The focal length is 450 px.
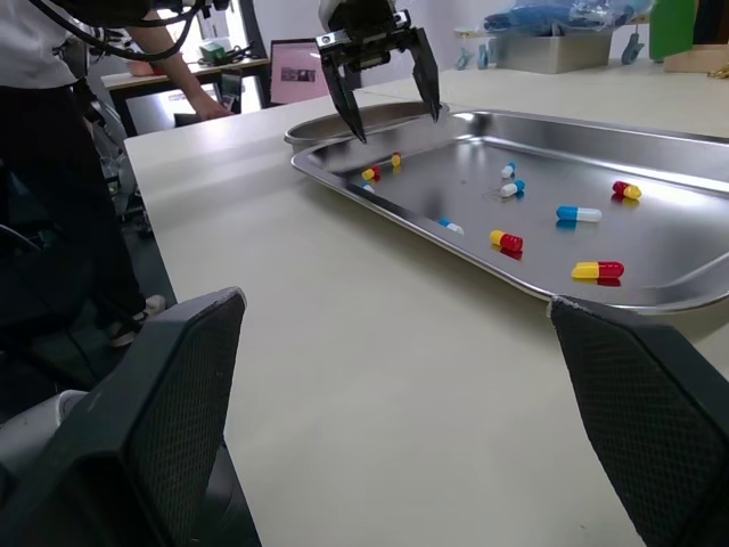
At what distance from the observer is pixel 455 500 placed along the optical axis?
119mm

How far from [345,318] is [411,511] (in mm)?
96

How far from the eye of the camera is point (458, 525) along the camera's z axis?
0.113 metres

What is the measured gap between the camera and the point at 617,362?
7.6 cm

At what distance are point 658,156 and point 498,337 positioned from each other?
22.1cm

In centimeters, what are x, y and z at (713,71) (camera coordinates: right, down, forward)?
(47.6, -27.7, 58.7)

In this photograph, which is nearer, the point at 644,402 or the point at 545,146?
the point at 644,402

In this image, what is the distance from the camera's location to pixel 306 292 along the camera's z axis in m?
0.225

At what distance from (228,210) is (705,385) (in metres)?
0.335

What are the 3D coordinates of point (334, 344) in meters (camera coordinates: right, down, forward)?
(-0.012, 0.029, 0.186)

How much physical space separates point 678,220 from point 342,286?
19.4cm

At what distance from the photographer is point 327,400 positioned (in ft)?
0.519

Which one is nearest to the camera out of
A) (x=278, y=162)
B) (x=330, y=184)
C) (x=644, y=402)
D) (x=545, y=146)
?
(x=644, y=402)

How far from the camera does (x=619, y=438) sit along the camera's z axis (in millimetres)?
77

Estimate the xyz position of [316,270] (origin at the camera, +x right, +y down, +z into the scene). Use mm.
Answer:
(-25, -3, 245)

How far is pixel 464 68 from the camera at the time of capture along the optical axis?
953 millimetres

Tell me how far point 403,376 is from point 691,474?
10.8 centimetres

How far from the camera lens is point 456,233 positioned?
21.3 cm

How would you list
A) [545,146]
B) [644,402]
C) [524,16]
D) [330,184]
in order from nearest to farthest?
[644,402] < [330,184] < [545,146] < [524,16]

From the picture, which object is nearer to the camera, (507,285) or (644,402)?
(644,402)

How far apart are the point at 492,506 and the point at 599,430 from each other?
0.047 meters

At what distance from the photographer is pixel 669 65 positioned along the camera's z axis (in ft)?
2.106

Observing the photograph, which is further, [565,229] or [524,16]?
[524,16]
